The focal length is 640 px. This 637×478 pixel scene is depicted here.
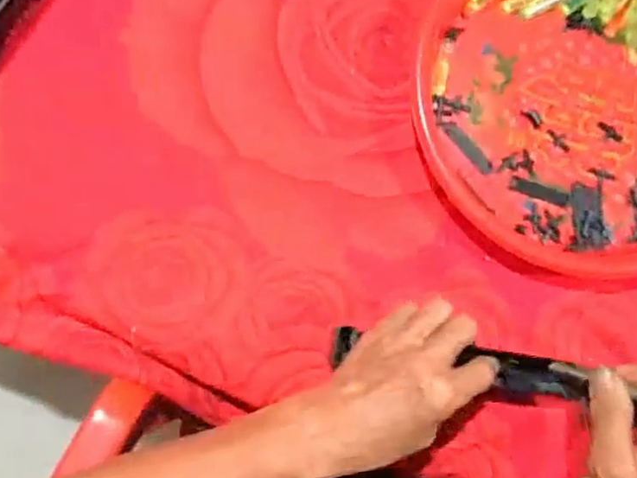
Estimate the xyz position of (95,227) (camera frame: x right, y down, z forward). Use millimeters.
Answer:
(-147, -6, 426)

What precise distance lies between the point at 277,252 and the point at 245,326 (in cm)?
5.3

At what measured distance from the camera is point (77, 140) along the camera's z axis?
43.1 centimetres

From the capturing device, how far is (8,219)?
0.412 metres

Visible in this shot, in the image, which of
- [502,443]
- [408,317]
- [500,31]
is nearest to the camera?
[408,317]

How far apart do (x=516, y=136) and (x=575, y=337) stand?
0.489 feet

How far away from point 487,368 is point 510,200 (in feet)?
0.440

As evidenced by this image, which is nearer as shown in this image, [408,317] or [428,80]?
[408,317]

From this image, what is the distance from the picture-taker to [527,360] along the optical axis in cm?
42.8

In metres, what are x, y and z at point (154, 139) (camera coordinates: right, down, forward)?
(-0.110, -0.066, 0.439)

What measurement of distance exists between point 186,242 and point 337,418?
160 mm

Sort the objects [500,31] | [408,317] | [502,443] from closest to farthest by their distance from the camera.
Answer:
1. [408,317]
2. [502,443]
3. [500,31]

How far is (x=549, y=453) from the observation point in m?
0.426

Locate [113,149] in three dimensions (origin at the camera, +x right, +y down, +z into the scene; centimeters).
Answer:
(-13.7, -5.8, 43.5)

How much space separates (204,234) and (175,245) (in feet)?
0.069

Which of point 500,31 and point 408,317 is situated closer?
point 408,317

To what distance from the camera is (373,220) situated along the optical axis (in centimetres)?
44.0

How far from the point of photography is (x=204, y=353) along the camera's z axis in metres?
0.420

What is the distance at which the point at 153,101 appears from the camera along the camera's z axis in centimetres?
44.2

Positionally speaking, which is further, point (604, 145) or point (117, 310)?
point (604, 145)

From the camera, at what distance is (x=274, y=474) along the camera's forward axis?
0.347 m

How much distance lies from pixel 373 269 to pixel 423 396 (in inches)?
4.43

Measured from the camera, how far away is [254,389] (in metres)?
0.422
